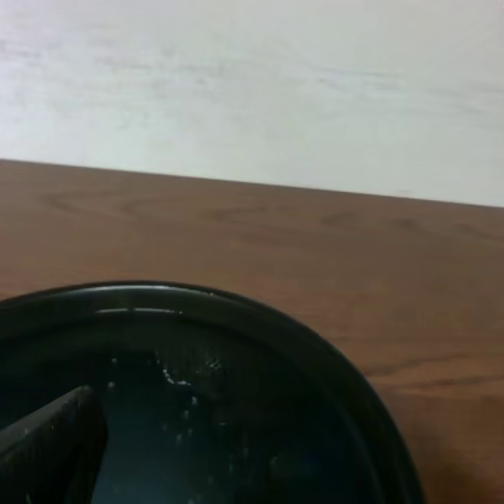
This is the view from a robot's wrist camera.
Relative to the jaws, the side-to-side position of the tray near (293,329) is 1.8 cm left.
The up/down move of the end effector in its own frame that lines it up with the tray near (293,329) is 12.4 cm down.
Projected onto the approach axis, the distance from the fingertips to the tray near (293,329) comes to 21.2 cm.
